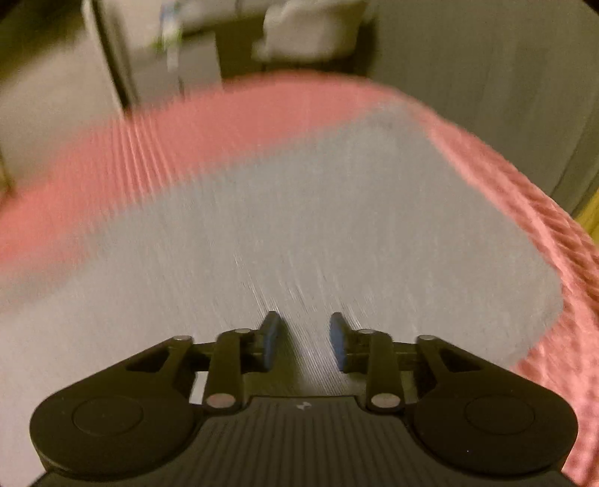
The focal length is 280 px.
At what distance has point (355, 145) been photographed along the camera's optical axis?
25.1cm

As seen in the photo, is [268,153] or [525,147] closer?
[268,153]

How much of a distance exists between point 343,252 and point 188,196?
0.141m

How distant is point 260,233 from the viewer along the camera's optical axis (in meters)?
0.197

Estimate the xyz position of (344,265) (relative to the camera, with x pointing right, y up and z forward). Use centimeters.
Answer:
(2.5, -0.7, 17.8)

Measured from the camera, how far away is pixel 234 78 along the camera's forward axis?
1083mm

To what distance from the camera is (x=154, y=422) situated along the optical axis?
1.76 inches

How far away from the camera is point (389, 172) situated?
0.227m

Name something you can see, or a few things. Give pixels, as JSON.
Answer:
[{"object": "pink bedspread", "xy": [523, 225]}]

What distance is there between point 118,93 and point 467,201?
1.512 m

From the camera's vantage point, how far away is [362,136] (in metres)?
0.260

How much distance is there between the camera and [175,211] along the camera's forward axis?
0.217 metres

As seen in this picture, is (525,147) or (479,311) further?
(525,147)

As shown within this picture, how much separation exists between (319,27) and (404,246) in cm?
105.2

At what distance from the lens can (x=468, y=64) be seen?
2.212 feet

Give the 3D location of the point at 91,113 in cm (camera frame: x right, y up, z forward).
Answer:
(-117.2, 77.4, 105.8)

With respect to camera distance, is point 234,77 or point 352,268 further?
point 234,77

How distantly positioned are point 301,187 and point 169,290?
5.03 inches
